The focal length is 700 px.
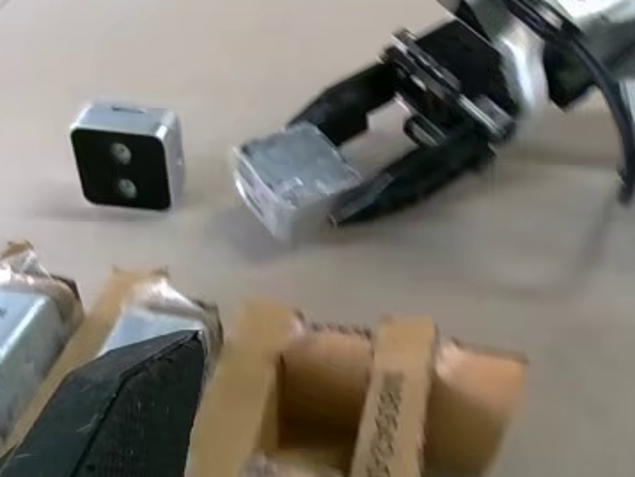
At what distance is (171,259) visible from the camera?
28.0cm

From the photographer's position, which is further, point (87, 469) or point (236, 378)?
point (236, 378)

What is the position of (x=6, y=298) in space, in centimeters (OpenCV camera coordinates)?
(-8.7, 1.7, 20.2)

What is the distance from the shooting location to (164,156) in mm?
296

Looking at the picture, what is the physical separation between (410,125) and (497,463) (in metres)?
0.17

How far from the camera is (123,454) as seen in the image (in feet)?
0.24

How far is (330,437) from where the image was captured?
0.21m

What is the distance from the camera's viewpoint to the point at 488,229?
0.992 ft

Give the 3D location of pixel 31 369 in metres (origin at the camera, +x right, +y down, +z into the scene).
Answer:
(-0.078, 0.036, 0.195)

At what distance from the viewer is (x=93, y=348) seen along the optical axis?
0.669ft

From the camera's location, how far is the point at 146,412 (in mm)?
80

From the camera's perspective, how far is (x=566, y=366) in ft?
0.79

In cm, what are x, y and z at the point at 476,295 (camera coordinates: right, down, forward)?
(6.3, 2.2, 26.9)

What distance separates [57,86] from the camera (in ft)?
1.24

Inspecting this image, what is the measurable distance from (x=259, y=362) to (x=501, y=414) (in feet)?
0.23

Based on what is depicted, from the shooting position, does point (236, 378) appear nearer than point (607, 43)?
Yes

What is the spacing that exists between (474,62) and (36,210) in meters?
0.20

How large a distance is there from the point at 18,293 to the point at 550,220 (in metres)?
0.22

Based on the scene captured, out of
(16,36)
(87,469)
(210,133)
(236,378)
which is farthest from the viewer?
(16,36)

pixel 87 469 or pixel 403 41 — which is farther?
pixel 403 41

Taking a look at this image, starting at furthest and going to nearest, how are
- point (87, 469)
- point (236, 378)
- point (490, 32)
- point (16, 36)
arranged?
point (16, 36) → point (490, 32) → point (236, 378) → point (87, 469)

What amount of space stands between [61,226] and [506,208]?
19.1 centimetres

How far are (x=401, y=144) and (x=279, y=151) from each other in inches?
3.11
